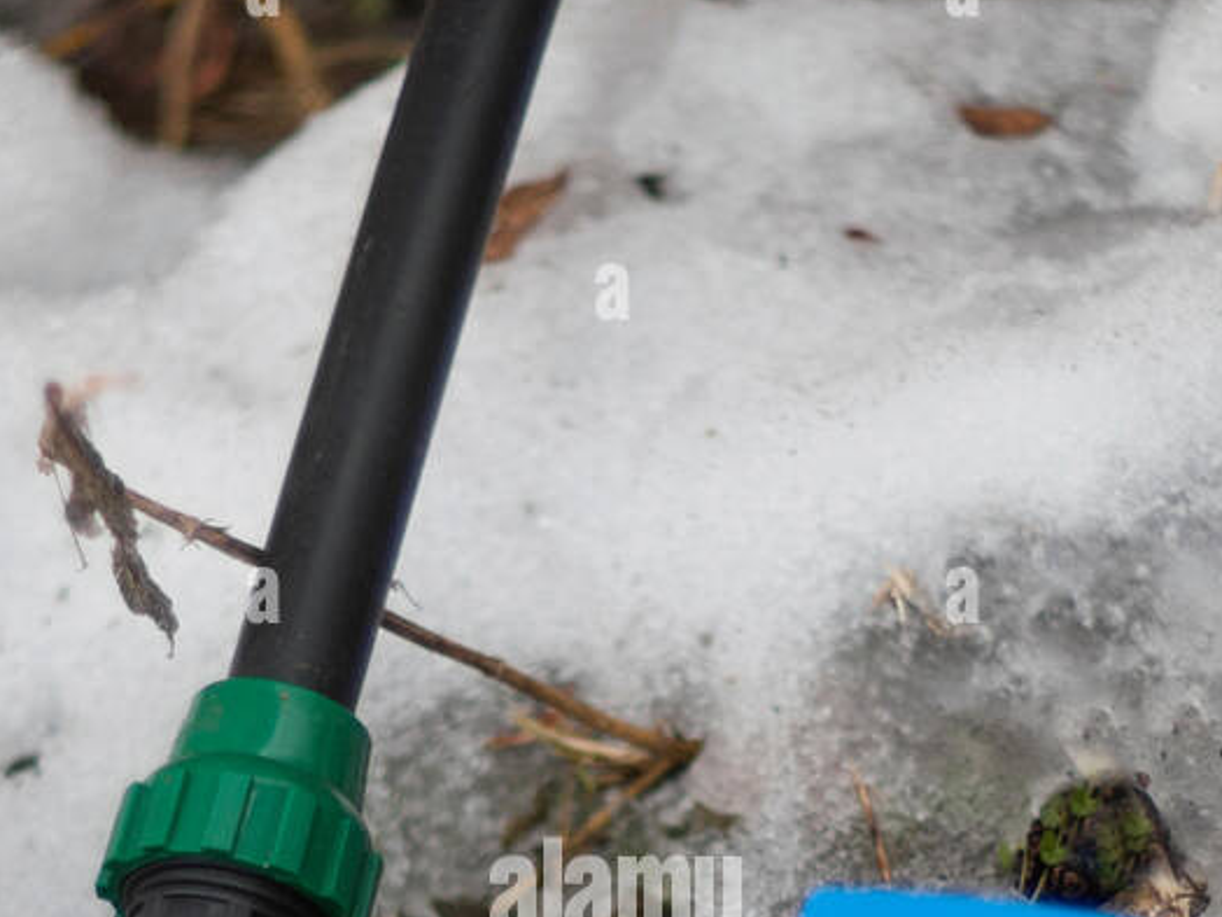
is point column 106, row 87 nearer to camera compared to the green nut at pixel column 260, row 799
No.
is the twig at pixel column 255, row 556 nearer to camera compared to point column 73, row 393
Yes.
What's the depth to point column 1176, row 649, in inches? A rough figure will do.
Close to 29 inches.
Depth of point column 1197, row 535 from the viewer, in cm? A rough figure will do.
I'd say 73 centimeters.
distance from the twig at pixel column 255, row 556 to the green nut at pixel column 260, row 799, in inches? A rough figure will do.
Around 2 inches.
